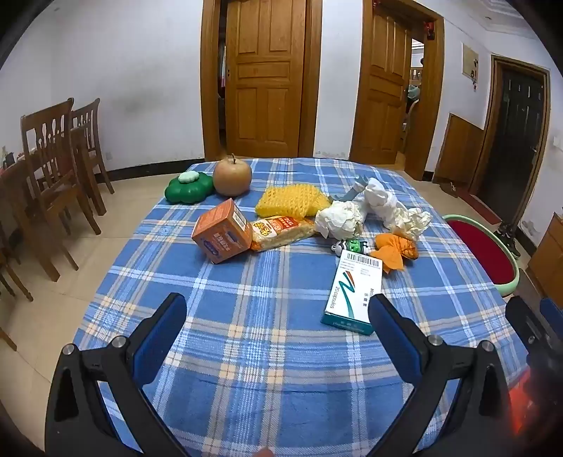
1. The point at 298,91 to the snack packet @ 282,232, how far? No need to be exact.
1.92 meters
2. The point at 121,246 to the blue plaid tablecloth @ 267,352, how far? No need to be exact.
1.31 meters
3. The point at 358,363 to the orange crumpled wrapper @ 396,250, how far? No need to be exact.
0.14 meters
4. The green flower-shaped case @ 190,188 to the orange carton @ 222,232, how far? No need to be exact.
0.17 meters
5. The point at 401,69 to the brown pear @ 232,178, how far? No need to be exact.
2.60 meters
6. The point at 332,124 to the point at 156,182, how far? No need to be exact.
1.68 meters
